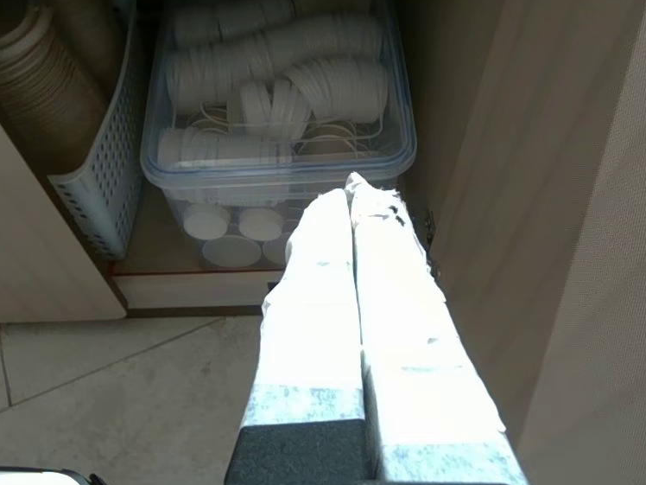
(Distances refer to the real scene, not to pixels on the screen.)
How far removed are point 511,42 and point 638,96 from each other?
0.153 metres

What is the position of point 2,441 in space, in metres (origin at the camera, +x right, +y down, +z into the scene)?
(-0.439, 0.272, 0.744)

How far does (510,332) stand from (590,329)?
0.421ft

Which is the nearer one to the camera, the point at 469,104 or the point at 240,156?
the point at 469,104

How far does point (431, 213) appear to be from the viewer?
26.31 inches

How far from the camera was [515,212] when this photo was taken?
16.49 inches

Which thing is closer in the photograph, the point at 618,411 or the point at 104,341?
the point at 618,411

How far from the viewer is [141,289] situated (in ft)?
2.512

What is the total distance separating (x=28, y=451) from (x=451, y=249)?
616mm

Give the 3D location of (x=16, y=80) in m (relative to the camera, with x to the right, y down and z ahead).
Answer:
(-0.322, -0.170, 0.567)

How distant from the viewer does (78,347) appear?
0.816 meters

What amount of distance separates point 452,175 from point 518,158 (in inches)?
6.54

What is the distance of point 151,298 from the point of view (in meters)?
0.784

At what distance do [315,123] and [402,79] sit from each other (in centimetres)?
11.8

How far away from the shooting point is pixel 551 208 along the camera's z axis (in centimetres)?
35.7

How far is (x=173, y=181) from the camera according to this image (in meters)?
0.608

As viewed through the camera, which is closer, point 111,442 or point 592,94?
point 592,94

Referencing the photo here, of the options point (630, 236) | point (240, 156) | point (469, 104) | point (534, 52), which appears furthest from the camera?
point (240, 156)

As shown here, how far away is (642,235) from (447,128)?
12.67 inches

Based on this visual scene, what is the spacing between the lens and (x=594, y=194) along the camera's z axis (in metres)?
0.303

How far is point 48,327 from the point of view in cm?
83.2

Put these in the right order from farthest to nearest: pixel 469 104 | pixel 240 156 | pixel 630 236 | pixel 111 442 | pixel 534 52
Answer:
pixel 111 442, pixel 240 156, pixel 469 104, pixel 534 52, pixel 630 236

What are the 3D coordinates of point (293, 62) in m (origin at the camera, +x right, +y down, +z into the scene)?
(-0.039, -0.234, 0.717)
